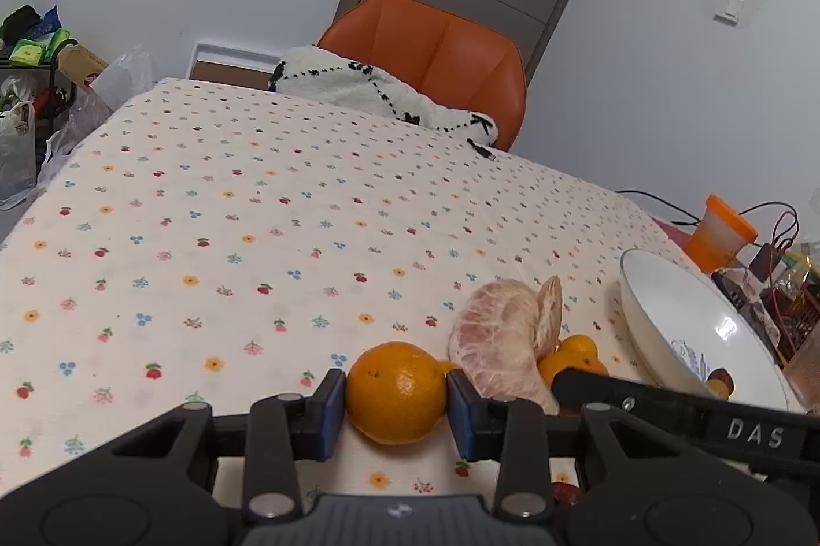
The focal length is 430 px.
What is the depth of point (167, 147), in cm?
27.1
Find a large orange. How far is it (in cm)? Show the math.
Position in the image: (394, 393)
Endpoints: (395, 341), (395, 444)
Span in the image = 444 - 341 = 103 px
True span ~ 3.6 cm
Depth = focal length * true span / span in the image = 430 * 3.6 / 103 = 15.0 cm
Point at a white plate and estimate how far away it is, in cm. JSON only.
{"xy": [686, 330], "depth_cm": 32.6}
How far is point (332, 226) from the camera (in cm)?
26.5
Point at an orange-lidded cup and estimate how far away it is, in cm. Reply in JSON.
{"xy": [721, 231], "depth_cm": 48.7}
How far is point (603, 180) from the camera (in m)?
1.283
